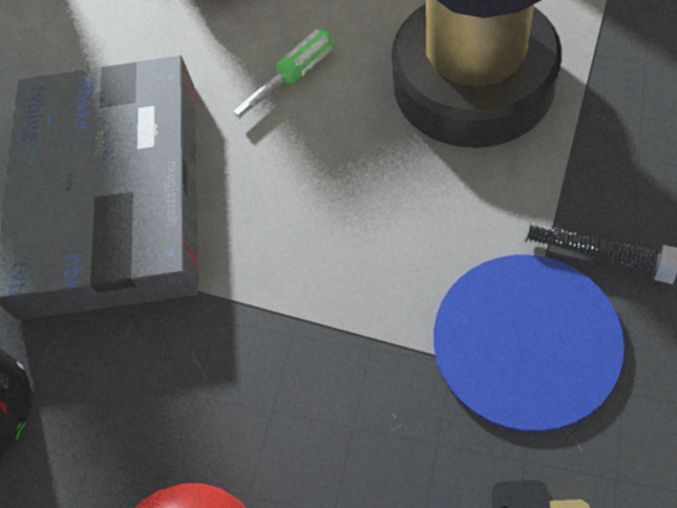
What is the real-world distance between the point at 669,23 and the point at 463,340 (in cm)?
25.7

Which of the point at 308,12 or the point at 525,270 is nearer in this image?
the point at 525,270

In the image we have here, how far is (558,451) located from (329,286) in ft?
0.487

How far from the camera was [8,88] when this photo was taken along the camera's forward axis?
0.524 meters

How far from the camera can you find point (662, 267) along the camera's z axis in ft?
1.296

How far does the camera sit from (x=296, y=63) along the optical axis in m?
0.486

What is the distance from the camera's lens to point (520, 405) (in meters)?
0.383

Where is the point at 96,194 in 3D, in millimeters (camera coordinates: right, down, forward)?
(-137, -33, 438)

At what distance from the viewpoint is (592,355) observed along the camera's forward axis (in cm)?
39.1

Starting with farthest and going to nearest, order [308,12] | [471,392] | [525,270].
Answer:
[308,12] → [525,270] → [471,392]

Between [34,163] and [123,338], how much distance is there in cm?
11.8

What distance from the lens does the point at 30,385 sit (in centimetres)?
42.3

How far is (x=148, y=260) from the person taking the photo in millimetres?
415

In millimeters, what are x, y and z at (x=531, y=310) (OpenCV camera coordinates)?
(102, 30, 406)

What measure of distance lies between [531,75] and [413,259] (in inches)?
4.96

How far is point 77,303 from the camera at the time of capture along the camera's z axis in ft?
1.411
